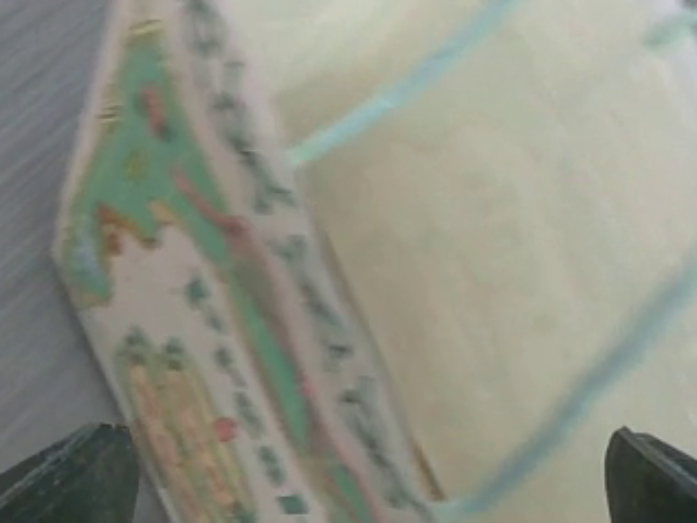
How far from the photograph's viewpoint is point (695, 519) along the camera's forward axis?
0.341ft

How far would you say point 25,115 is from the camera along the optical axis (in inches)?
17.10

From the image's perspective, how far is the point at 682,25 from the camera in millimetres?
240

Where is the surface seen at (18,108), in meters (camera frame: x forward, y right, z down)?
(0.434, -0.160, -0.073)

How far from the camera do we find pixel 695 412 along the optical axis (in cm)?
24.8

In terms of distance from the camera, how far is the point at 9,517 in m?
0.100

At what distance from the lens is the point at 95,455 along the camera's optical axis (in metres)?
0.128

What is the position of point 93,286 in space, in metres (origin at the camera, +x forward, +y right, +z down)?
(0.361, -0.105, 0.011)

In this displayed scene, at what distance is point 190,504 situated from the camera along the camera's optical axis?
1.160 ft

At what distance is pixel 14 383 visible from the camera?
0.400 m

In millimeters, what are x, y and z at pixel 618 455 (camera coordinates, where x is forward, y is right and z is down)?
(138, 45, 32)

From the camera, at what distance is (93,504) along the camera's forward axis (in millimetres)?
125
